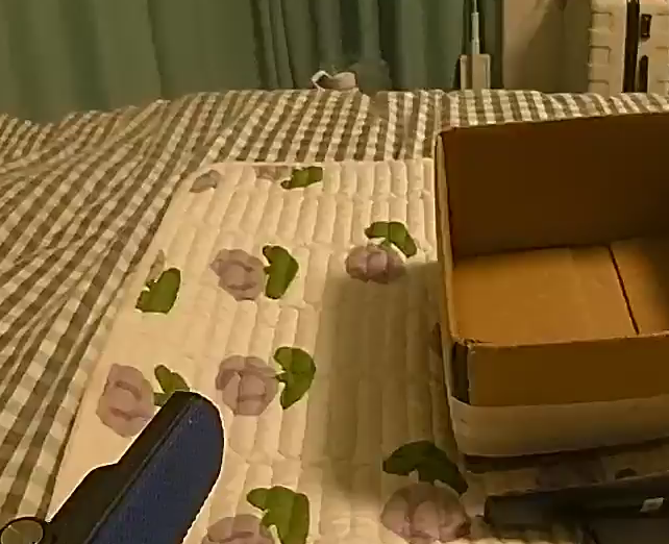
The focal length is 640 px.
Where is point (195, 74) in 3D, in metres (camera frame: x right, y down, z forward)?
(-0.431, -0.568, 1.818)

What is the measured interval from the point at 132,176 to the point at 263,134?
139 millimetres

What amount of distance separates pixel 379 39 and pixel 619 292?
2.016m

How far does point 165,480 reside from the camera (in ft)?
0.306

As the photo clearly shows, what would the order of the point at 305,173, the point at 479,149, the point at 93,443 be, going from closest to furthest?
the point at 93,443 → the point at 479,149 → the point at 305,173

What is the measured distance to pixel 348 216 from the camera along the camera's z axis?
51.2 centimetres

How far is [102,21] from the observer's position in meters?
1.317

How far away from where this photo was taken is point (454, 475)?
12.89 inches

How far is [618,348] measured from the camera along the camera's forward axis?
0.252 metres

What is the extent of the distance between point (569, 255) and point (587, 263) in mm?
14

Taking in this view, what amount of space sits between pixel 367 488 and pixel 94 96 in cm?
128.5

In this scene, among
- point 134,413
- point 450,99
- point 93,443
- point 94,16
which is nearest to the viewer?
point 93,443

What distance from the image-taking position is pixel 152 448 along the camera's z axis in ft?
0.305

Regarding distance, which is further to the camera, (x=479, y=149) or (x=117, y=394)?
(x=479, y=149)

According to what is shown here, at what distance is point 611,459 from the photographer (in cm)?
31.7

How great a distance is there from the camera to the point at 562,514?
11.02 inches

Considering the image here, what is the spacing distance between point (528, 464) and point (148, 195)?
0.364 meters

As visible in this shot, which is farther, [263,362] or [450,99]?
[450,99]

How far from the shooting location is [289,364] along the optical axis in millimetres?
400

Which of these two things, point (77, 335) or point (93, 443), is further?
point (77, 335)

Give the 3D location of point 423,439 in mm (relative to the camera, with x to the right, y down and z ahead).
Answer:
(47, 94, 348)

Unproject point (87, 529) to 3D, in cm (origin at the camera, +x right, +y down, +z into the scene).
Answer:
(-3.4, 3.4, 7.6)

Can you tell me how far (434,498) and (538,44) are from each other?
2.089 metres
